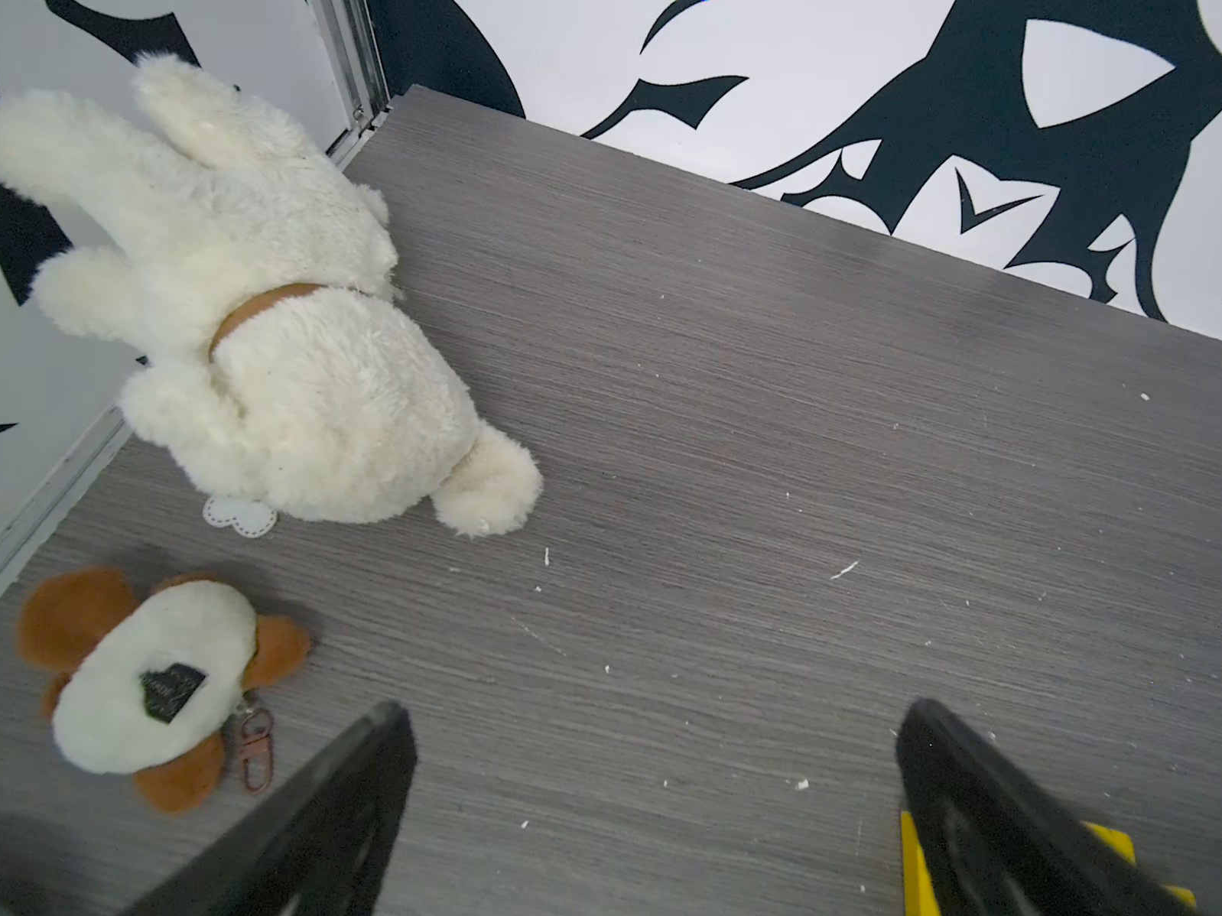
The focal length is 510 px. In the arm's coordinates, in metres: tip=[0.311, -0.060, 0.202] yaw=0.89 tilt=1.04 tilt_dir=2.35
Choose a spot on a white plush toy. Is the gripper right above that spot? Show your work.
White plush toy: at (299, 396)
Where the gripper would land: (572, 769)
Gap right in the picture ≈ -0.129 m
Gap up in the picture ≈ 0.123 m
Picture right, in the arm's axes = (cos(yaw), sin(yaw)) = (cos(0.89), sin(0.89)) = (0.629, 0.777)
Picture up, in the arm's axes = (-sin(yaw), cos(yaw)) = (-0.777, 0.629)
Move = gap right × picture right + gap up × picture up = -0.129 × (0.629, 0.777) + 0.123 × (-0.777, 0.629) = (-0.177, -0.023) m
Target = tip + move = (0.311, -0.060) + (-0.177, -0.023) = (0.134, -0.083) m
Length of the move = √((-0.177)² + (-0.023)²) = 0.178 m
Lined up (within 0.02 m)? 0.178 ≥ 0.02, so no
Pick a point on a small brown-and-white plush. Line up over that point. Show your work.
Small brown-and-white plush: at (156, 664)
Where the gripper would land: (572, 769)
Gap right in the picture ≈ -0.181 m
Gap up in the picture ≈ 0.034 m
Picture right, in the arm's axes = (cos(yaw), sin(yaw)) = (cos(0.89), sin(0.89)) = (0.629, 0.777)
Picture up, in the arm's axes = (-sin(yaw), cos(yaw)) = (-0.777, 0.629)
Move = gap right × picture right + gap up × picture up = -0.181 × (0.629, 0.777) + 0.034 × (-0.777, 0.629) = (-0.140, -0.119) m
Target = tip + move = (0.311, -0.060) + (-0.140, -0.119) = (0.171, -0.179) m
Length of the move = √((-0.140)² + (-0.119)²) = 0.184 m
Already lined up (within 0.02 m)? 0.184 ≥ 0.02, so no
